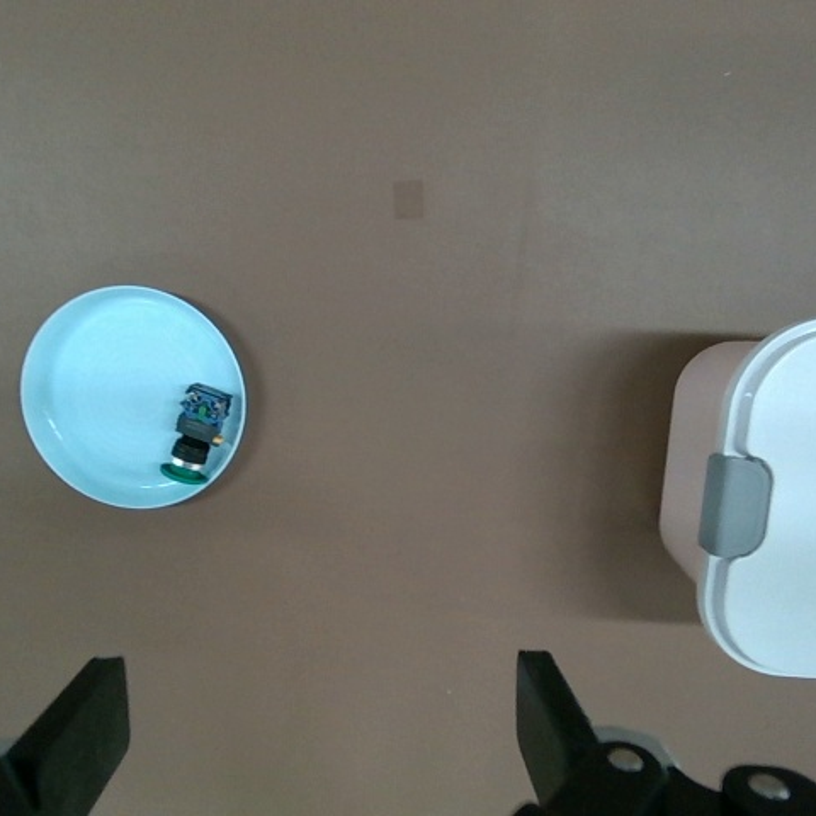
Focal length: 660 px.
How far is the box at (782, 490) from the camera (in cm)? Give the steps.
Actual span ≈ 22.2 cm
Endpoints: (782, 330), (782, 674)
Span in the image = 674 − 330 = 344 px
Depth = focal length × actual span ÷ span in the image = 660 × 22.2 ÷ 344 = 42.6 cm
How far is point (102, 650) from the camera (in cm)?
59.7
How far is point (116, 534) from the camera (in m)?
0.58
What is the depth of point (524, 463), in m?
0.56
